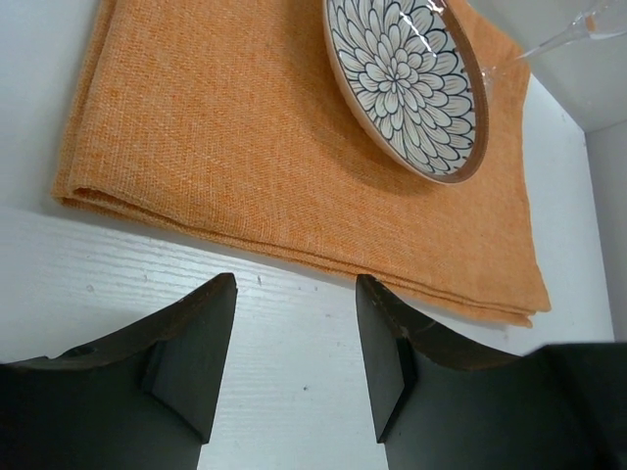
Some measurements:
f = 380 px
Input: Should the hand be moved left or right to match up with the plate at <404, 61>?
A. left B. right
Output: B
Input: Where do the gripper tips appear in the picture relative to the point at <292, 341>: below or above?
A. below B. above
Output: B
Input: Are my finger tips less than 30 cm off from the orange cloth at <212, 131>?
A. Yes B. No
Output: A
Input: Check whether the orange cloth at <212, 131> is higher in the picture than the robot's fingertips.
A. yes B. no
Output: A
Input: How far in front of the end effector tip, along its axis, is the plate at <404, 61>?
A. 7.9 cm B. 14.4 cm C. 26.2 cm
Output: C
